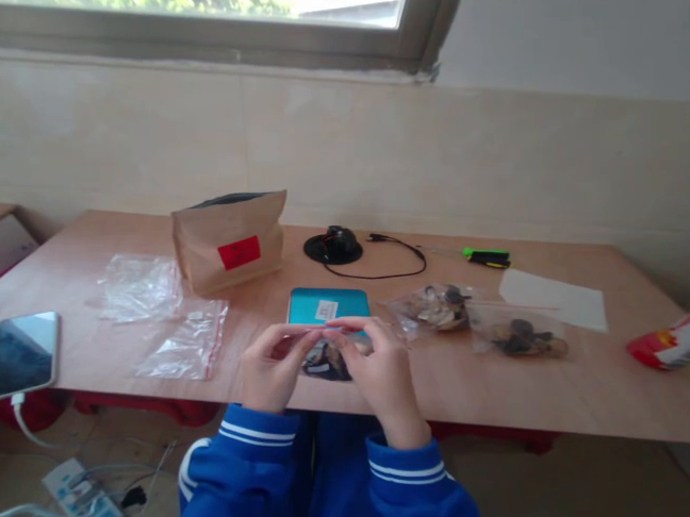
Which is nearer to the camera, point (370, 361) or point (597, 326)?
point (370, 361)

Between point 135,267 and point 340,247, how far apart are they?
1.298 ft

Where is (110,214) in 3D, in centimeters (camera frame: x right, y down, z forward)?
(-54.8, -13.6, 73.6)

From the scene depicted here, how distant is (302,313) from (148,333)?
238mm

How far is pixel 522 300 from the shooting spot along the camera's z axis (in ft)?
2.141

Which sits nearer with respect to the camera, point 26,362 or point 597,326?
point 26,362

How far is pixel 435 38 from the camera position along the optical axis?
0.538 meters

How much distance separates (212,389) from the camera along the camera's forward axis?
421mm

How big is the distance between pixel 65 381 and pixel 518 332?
2.136 ft

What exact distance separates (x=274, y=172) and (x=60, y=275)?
0.474 metres

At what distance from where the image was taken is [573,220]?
779 mm

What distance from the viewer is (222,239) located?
0.477m

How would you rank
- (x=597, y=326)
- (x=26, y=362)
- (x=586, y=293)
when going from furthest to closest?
1. (x=586, y=293)
2. (x=597, y=326)
3. (x=26, y=362)

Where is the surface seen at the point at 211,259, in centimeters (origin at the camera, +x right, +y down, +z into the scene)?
(-21.1, 0.4, 50.9)

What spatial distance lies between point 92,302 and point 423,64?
72.8 cm

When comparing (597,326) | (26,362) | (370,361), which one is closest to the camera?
(370,361)

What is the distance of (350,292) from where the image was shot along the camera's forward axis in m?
0.578

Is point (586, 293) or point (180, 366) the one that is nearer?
point (180, 366)

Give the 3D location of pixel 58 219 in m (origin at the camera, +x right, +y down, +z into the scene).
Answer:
(-0.703, -0.127, 0.757)

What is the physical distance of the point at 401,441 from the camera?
0.279m

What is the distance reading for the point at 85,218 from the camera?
28.39 inches

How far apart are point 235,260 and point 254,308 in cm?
11.2

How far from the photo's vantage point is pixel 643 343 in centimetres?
56.4
